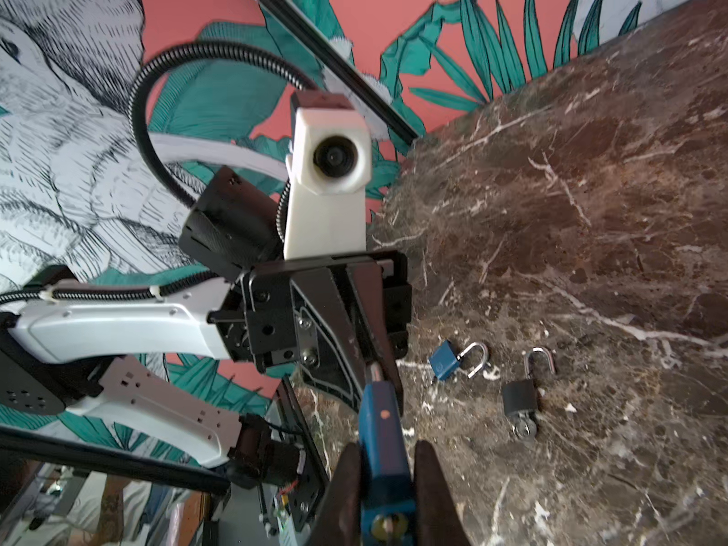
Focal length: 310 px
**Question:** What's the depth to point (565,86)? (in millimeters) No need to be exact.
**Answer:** About 444 mm

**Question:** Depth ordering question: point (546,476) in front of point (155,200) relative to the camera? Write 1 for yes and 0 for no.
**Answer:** 1

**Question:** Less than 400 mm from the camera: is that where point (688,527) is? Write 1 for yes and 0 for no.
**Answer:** 1

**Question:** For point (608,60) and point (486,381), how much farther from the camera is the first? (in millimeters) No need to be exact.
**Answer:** About 74 mm

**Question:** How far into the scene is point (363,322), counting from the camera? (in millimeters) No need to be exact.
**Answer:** About 145 mm

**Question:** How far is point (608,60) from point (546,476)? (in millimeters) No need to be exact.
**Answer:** About 484 mm

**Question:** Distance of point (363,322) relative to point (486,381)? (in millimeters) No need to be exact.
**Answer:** About 240 mm

